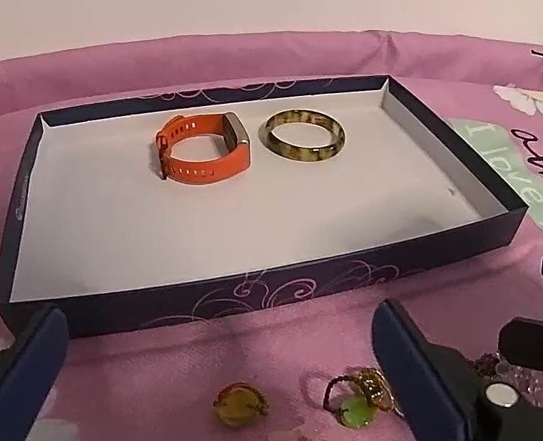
The surface at [251, 279] lies at roughly 195 mm from the camera.
distance from the surface at [154, 211] to the surface at [214, 109] is roughly 112 mm
Along the camera's viewing axis, the surface at [154, 211] is 261 mm out.
From the lens, the surface at [214, 109] is about 334 mm away.
The range from the camera to the surface at [380, 439] is 168 mm.
